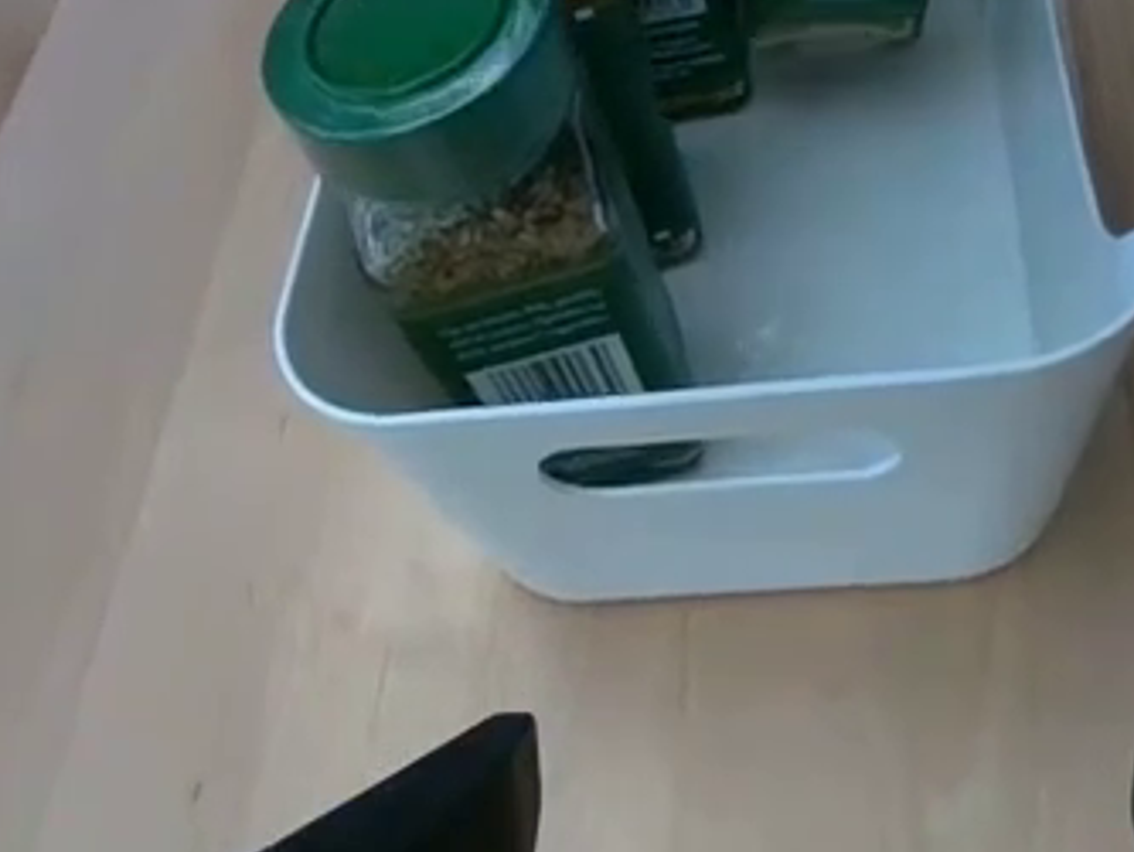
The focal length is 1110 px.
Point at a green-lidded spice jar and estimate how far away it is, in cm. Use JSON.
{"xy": [423, 80], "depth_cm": 15.0}
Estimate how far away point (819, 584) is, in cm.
22.2
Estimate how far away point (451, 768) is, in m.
0.091
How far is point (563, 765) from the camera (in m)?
0.225
